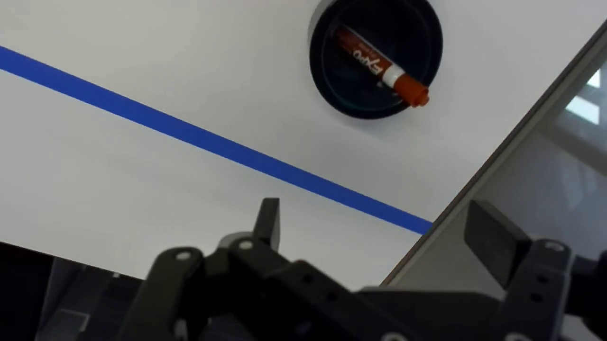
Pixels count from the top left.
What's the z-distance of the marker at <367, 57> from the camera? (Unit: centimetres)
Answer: 28.4 centimetres
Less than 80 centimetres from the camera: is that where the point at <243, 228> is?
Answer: yes
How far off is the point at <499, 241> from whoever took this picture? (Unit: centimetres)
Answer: 13.3 centimetres
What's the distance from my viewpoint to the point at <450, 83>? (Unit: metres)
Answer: 0.374 metres
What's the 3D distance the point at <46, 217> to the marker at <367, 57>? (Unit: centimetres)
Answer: 42.9 centimetres
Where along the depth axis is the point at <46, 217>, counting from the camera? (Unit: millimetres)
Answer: 433 millimetres
